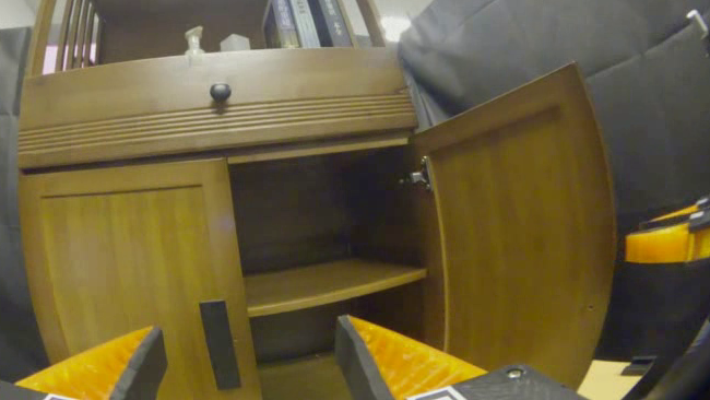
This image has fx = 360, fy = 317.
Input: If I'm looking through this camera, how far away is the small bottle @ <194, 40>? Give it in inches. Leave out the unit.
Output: 27.1
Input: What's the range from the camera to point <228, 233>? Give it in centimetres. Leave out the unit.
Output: 42.5
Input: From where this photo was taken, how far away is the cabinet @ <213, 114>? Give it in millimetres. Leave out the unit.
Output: 428
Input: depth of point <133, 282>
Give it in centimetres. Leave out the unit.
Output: 37.0
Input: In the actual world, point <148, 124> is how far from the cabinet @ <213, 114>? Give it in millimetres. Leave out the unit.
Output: 92
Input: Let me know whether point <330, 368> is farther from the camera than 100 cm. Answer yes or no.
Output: no
